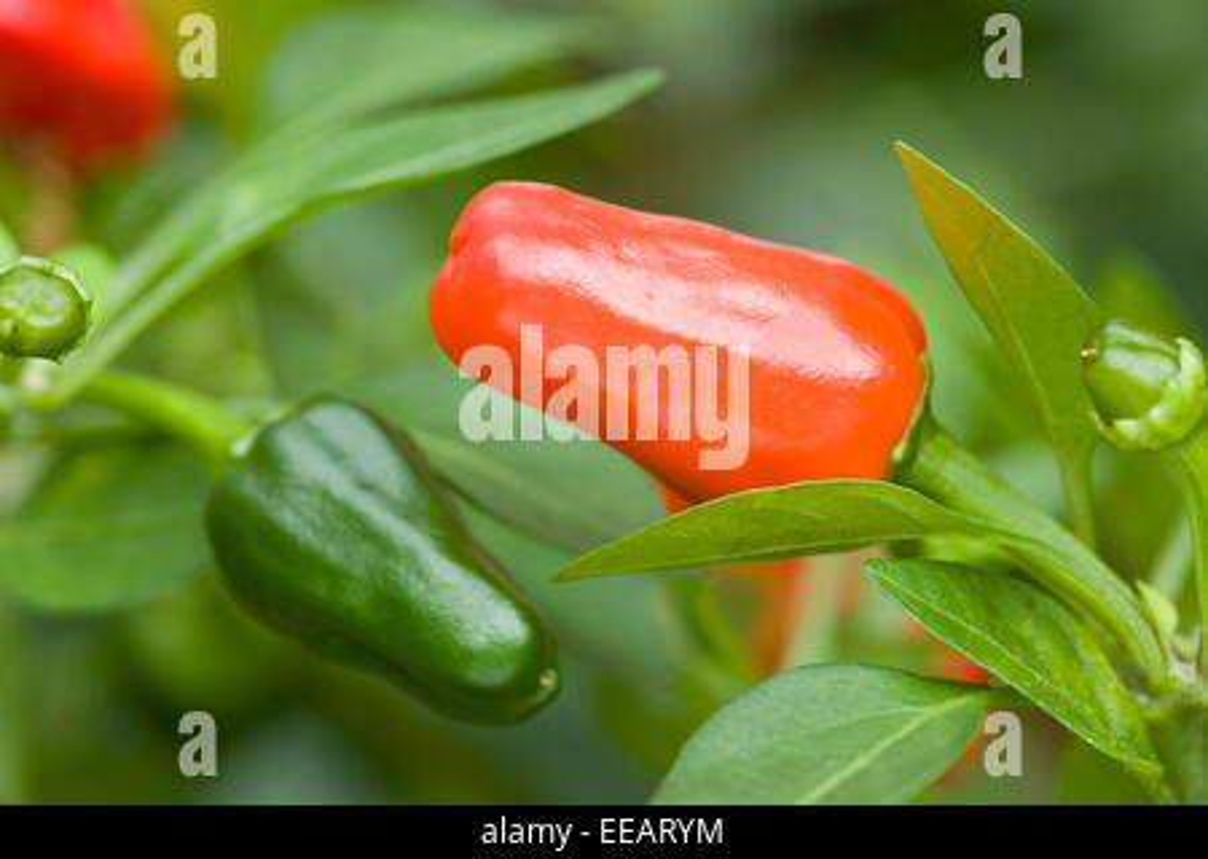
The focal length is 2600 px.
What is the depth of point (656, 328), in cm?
22.5
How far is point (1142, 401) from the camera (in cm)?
22.2
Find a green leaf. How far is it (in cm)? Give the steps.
Position in the image: (331, 183)
Opposite edges: (46, 398), (653, 71)
Span in the image = √((653 − 46)² + (398 − 71)²) = 689 px
True span ≈ 6.9 cm
Distance = focal length × true span / span in the image = 2600 × 6.9 / 689 = 26.0 cm
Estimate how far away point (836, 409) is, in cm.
22.8
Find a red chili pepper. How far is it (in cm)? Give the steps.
Position in the image: (688, 301)
Opposite edges: (452, 248), (914, 409)
Span in the image = √((914 − 452)² + (409 − 248)²) = 489 px
True span ≈ 4.3 cm
Distance = focal length × true span / span in the image = 2600 × 4.3 / 489 = 22.9 cm
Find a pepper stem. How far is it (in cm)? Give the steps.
Position in the image: (1029, 538)
Opposite edges: (914, 436), (1166, 667)
Span in the image = √((1166 − 914)² + (667 − 436)²) = 342 px
True span ≈ 3.1 cm
Distance = focal length × true span / span in the image = 2600 × 3.1 / 342 = 23.6 cm
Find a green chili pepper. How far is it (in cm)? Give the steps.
Position in the image: (377, 565)
Opposite edges: (248, 452), (543, 704)
Span in the image = √((543 − 248)² + (704 − 452)²) = 388 px
True span ≈ 3.6 cm
Distance = focal length × true span / span in the image = 2600 × 3.6 / 388 = 24.1 cm
